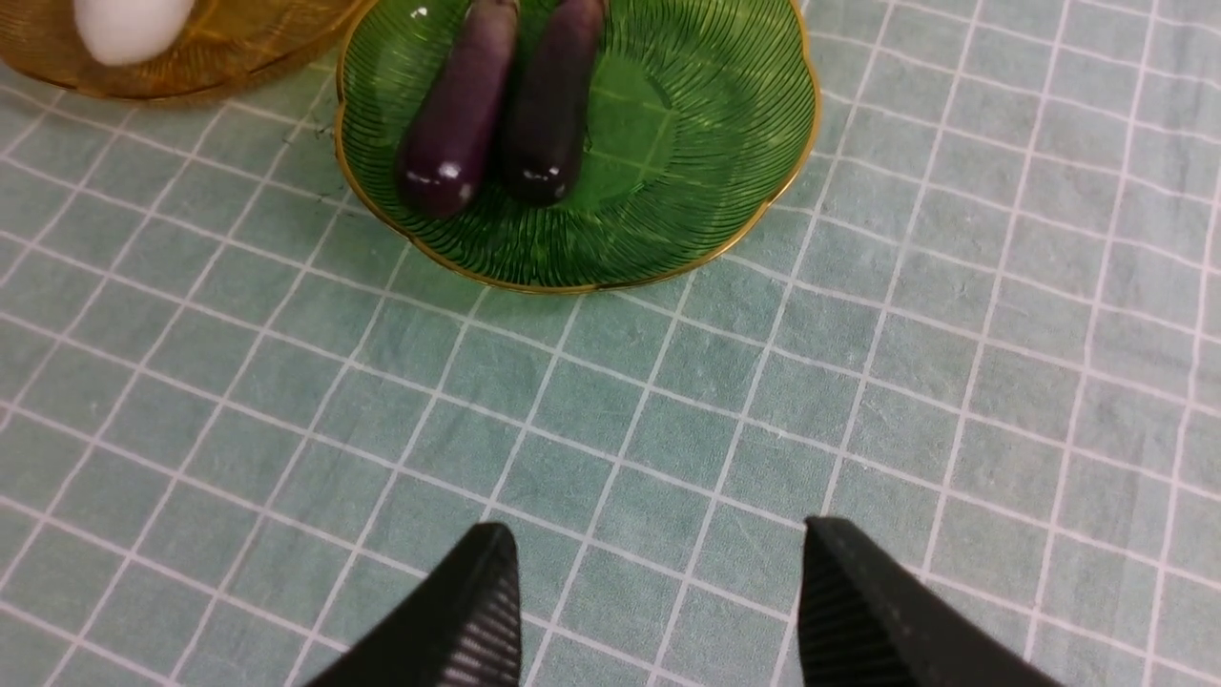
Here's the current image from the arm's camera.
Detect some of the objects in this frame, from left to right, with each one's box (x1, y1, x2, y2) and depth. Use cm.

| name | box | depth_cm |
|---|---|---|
| amber glass bowl | [0, 0, 362, 105] | 51.1 |
| green glass bowl | [335, 0, 821, 293] | 48.5 |
| purple eggplant | [394, 0, 520, 219] | 42.7 |
| purple eggplant | [500, 0, 610, 207] | 43.1 |

